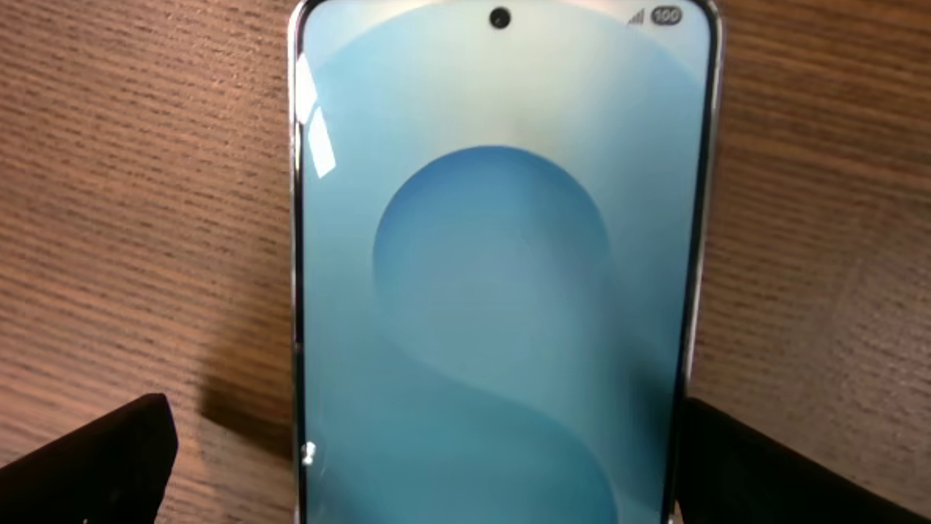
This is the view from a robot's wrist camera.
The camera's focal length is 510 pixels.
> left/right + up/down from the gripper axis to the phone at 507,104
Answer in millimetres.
Right: 14mm / up: 55mm
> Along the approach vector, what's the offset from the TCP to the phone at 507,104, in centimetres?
About 1.6cm
